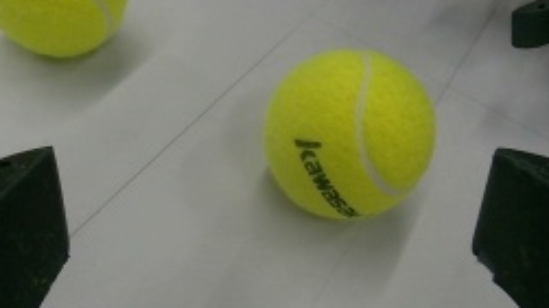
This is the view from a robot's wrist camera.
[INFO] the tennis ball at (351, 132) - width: 6.1cm
